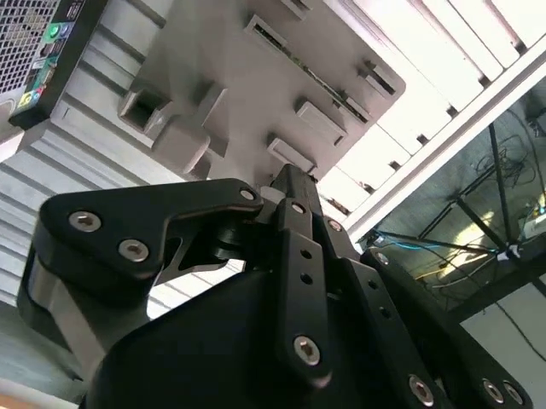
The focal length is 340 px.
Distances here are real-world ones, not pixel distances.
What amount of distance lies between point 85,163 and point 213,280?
0.22 metres

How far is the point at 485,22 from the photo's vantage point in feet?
1.03

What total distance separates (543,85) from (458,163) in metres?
0.36

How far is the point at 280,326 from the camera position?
0.221 feet

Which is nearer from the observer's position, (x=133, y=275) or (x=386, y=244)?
(x=133, y=275)

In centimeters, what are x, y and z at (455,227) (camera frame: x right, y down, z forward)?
(75.8, 10.4, 138.9)

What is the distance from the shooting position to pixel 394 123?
1.185ft

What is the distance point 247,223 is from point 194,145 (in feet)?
0.39

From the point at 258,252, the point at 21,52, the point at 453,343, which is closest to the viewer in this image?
the point at 453,343

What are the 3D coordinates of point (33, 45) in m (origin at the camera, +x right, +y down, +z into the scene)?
(-0.182, -0.120, 0.256)

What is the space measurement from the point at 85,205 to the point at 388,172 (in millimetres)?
360

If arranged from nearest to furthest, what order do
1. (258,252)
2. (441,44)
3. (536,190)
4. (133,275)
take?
(133,275), (258,252), (441,44), (536,190)

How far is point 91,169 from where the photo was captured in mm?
381

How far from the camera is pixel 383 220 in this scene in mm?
1400

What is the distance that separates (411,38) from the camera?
0.32 meters

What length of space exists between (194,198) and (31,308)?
0.160ft

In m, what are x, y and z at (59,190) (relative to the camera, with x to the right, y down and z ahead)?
(-0.249, -0.013, 0.393)

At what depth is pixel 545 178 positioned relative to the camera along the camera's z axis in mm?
1321

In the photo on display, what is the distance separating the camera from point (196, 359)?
0.06 metres

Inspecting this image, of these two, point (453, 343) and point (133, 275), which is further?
point (453, 343)

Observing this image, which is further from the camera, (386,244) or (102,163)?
(386,244)

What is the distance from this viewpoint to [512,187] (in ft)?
4.37

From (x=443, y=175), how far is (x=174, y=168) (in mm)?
1302
